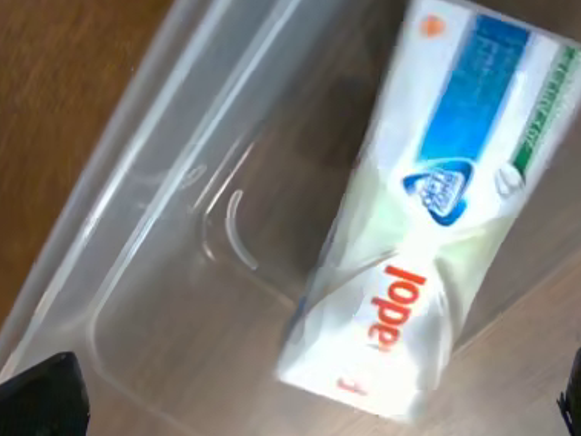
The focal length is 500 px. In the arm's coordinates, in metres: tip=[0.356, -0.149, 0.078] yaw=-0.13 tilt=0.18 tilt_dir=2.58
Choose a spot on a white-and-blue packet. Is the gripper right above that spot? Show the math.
White-and-blue packet: at (430, 255)
Where the gripper would land: (356, 260)
Offset right in the image ≈ 0.020 m
Offset up in the image ≈ 0.004 m
Image right, in the arm's axes = (cos(yaw), sin(yaw)) = (cos(-0.13), sin(-0.13)) = (0.992, -0.130)
Image up, in the arm's axes = (-sin(yaw), cos(yaw)) = (0.130, 0.992)
Move = offset right × image right + offset up × image up = 0.020 × (0.992, -0.130) + 0.004 × (0.130, 0.992) = (0.020, 0.001) m
Goal = tip + move = (0.356, -0.149) + (0.020, 0.001) = (0.376, -0.148) m
Length of the move = √(0.020² + 0.001²) = 0.02002 m
Lined up (within 0.02 m)? 0.02002 ≥ 0.02, so no
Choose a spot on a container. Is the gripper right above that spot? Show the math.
Container: at (138, 192)
Where the gripper would land: (356, 260)
Offset right in the image ≈ -0.089 m
Offset up in the image ≈ -0.001 m
Image right, in the arm's axes = (cos(yaw), sin(yaw)) = (cos(-0.13), sin(-0.13)) = (0.992, -0.130)
Image up, in the arm's axes = (-sin(yaw), cos(yaw)) = (0.130, 0.992)
Move = offset right × image right + offset up × image up = -0.089 × (0.992, -0.130) + (-0.001) × (0.130, 0.992) = (-0.088, 0.011) m
Goal = tip + move = (0.356, -0.149) + (-0.088, 0.011) = (0.268, -0.138) m
Length of the move = √((-0.088)² + 0.011²) = 0.089 m
Lined up (within 0.02 m)? 0.089 ≥ 0.02, so no
